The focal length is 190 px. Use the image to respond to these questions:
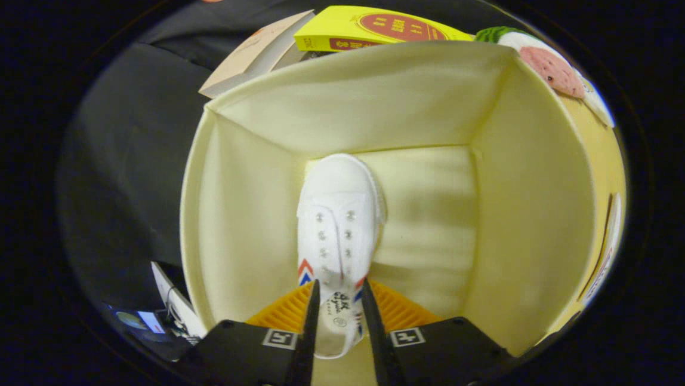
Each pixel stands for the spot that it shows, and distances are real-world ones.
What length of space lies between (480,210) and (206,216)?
0.238 m

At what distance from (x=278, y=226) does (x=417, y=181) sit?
14.6cm

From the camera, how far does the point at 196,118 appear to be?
41.0 cm

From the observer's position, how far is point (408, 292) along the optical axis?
0.166 metres

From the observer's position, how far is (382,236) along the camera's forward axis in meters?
0.186

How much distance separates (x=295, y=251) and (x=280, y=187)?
77 mm

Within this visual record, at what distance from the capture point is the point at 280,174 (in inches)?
6.90

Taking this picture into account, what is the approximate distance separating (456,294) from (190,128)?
0.733m

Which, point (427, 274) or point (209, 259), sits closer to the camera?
point (209, 259)

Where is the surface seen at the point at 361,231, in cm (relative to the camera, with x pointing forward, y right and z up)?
(15.3, 1.6, -3.6)

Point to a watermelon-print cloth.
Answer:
(548, 67)

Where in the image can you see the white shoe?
(339, 225)

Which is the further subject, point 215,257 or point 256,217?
point 256,217

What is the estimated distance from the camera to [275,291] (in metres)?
0.152

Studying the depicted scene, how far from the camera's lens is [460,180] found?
172 millimetres

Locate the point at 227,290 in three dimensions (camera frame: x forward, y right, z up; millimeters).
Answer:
(107, -88, -83)

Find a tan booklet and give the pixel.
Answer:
[252,55]

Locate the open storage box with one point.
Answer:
(243,183)

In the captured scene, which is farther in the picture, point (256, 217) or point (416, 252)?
point (416, 252)

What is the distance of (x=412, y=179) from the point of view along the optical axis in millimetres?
188

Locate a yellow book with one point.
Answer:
[369,31]

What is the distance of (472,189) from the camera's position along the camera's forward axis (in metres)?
0.166
